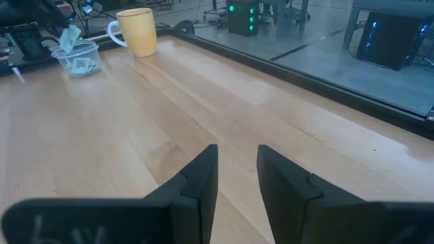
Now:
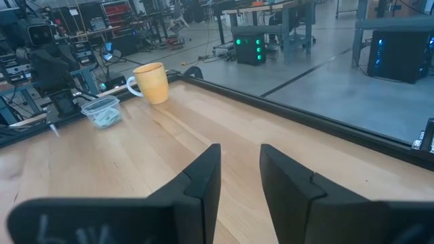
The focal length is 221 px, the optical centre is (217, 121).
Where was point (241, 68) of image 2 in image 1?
[231, 38]
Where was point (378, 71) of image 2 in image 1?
[367, 55]
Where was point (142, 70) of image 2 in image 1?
[127, 13]
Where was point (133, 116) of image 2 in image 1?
[114, 67]
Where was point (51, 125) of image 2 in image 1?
[13, 68]
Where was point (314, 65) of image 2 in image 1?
[306, 42]
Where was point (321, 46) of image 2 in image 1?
[315, 24]
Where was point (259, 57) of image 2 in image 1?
[251, 27]
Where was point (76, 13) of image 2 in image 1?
out of view
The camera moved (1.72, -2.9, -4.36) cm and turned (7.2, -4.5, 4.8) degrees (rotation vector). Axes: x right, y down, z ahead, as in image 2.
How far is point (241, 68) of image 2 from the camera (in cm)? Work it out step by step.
In image 1: (231, 38)
Lens distortion: small
Without the rotation = (231, 38) rotated by (-7.2, 4.5, -4.8) degrees = (242, 66)
Shift in y = 66 - 68 = -2 px, too small to triangulate
Depth by eye ≈ 352.6 cm
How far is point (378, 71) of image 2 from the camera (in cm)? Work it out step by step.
In image 1: (367, 55)
Lens distortion: small
Without the rotation = (367, 55) rotated by (-7.2, 4.5, -4.8) degrees = (383, 68)
Shift in x = 383 - 378 = 5 px, too small to triangulate
Depth by eye ≈ 256.2 cm
